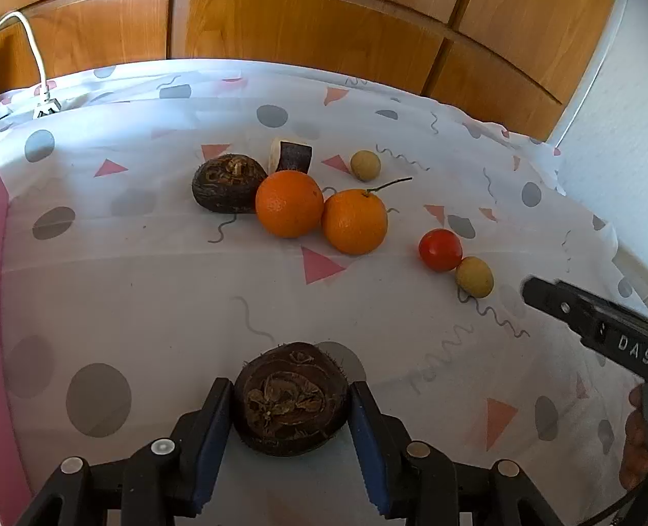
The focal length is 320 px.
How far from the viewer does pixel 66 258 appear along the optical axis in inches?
4.92

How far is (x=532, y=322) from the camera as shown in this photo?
200mm

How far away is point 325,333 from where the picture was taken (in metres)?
0.143

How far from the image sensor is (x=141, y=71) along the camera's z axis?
28.7 cm

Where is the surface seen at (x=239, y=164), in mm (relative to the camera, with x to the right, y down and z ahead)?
(-49, -60, 176)

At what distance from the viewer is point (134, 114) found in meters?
0.216

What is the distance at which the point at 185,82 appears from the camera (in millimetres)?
287

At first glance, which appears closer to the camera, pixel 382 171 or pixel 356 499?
pixel 356 499

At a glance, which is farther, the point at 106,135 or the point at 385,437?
the point at 106,135

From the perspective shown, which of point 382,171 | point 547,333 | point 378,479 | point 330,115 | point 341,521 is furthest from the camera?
point 330,115

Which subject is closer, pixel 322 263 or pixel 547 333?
pixel 322 263

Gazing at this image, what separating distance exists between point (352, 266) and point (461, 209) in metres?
0.157

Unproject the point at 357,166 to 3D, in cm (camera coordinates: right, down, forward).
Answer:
(2.8, -7.8, 24.4)

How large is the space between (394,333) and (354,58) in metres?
0.401

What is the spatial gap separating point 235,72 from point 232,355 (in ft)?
1.107

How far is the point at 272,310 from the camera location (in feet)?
0.470

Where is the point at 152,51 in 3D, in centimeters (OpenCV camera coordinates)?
(-20.5, -28.5, 29.1)

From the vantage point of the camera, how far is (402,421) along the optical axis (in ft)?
0.404

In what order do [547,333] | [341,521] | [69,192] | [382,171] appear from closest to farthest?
1. [341,521]
2. [69,192]
3. [547,333]
4. [382,171]

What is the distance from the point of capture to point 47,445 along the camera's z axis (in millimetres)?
68

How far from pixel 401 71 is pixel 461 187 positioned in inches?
9.31

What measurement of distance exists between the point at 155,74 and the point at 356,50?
26.8 cm

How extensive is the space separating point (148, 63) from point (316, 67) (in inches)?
8.75
